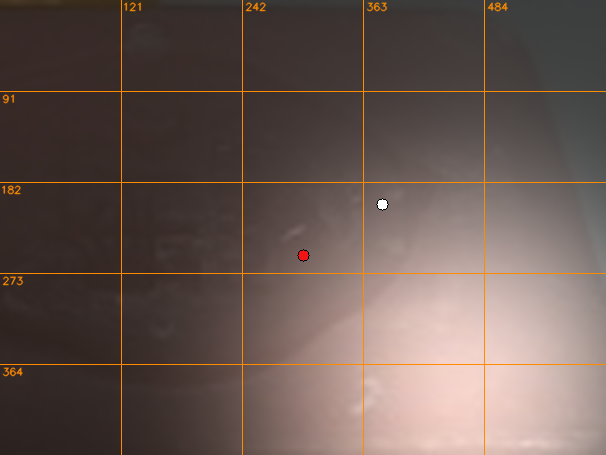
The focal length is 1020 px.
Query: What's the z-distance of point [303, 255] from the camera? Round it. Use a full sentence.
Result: The camera's distance to point [303, 255] comes out to 3 in.
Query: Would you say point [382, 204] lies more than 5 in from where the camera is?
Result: no
